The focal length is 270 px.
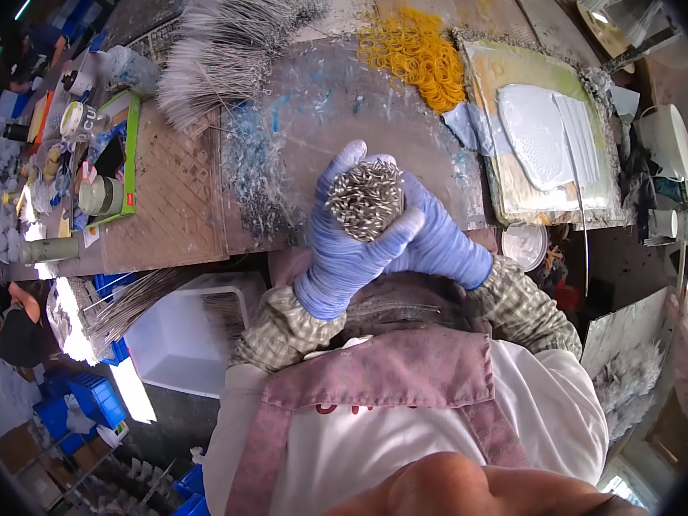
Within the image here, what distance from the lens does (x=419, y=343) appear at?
283mm

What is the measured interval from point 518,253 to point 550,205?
390 millimetres

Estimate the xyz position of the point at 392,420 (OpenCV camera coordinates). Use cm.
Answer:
(4.5, 15.0, 20.9)

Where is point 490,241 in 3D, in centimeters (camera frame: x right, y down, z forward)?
(30.1, -3.2, 48.5)

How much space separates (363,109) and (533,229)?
2.276ft

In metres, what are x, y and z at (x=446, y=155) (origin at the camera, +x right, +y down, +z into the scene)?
(0.173, -0.171, 0.398)

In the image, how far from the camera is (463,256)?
290 millimetres

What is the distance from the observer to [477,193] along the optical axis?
403 millimetres

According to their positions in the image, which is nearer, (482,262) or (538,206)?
(482,262)

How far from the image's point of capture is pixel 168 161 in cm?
41.8

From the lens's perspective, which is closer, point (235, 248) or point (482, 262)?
point (482, 262)

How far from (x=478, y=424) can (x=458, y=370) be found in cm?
6.6

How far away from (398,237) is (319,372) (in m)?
0.17

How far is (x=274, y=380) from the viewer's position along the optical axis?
274 millimetres

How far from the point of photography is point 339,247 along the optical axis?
0.23m

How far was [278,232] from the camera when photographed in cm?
43.0

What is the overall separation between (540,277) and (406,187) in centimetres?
87.6

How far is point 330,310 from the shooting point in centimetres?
27.6

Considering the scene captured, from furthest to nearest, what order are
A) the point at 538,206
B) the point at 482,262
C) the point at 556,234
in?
1. the point at 556,234
2. the point at 538,206
3. the point at 482,262

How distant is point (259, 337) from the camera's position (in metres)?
0.30

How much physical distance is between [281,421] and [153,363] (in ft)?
3.52

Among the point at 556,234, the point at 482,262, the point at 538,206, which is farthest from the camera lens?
the point at 556,234

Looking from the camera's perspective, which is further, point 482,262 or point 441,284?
point 441,284
